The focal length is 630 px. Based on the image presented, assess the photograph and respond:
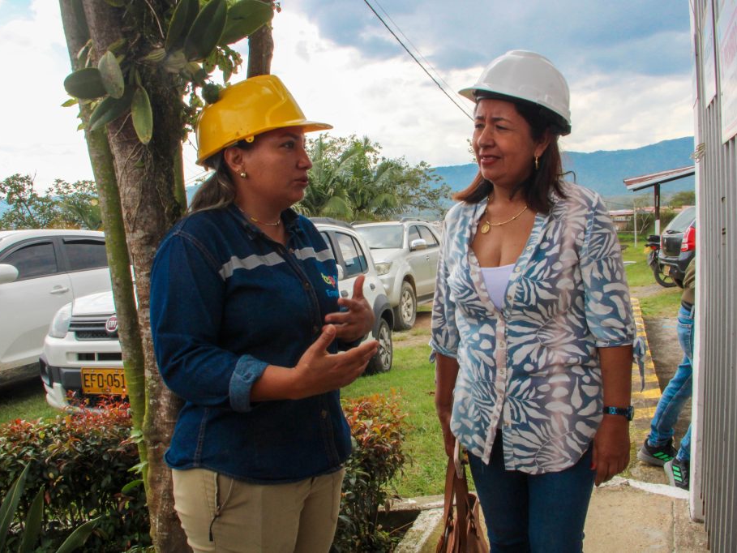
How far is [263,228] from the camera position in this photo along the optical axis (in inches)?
76.5

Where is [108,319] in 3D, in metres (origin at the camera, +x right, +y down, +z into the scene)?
(-2.30, 0.38, 5.62)

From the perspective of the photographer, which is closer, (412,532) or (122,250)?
(122,250)

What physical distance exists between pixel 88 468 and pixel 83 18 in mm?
1998

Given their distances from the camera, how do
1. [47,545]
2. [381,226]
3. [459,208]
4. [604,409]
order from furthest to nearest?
1. [381,226]
2. [47,545]
3. [459,208]
4. [604,409]

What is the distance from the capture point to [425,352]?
8.78 m

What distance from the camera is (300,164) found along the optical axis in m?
1.93

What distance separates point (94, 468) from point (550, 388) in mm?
2203

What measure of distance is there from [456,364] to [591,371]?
21.0 inches

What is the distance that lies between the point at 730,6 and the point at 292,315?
66.7 inches

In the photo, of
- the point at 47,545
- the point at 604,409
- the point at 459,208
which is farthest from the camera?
the point at 47,545

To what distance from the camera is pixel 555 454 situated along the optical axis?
6.42 feet

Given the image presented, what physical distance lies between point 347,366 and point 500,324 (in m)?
0.62

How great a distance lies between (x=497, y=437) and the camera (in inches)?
82.4

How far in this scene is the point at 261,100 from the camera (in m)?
1.89

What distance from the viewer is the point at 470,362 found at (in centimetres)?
211

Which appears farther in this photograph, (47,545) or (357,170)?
(357,170)

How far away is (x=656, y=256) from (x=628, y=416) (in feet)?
45.0

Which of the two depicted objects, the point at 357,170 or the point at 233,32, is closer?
the point at 233,32

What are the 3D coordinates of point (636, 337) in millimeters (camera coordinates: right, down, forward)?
(847, 193, 1982)

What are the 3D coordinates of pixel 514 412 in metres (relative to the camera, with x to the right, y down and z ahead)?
(0.47, 0.43, 2.01)

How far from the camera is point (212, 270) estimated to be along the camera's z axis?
1.68 m

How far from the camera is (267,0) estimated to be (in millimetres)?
2701
